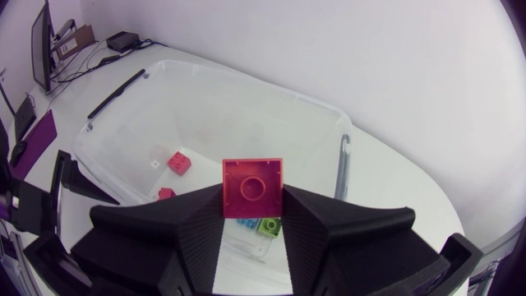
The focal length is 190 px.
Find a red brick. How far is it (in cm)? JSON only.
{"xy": [251, 185], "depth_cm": 9.8}
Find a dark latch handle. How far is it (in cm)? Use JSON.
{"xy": [343, 168], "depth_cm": 16.9}
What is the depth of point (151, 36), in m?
0.685
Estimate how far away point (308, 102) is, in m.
0.208
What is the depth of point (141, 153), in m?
0.260
